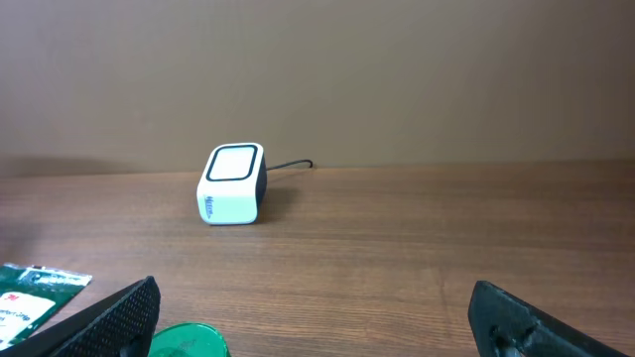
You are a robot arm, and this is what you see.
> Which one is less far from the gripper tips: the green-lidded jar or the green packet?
The green-lidded jar is the nearer one.
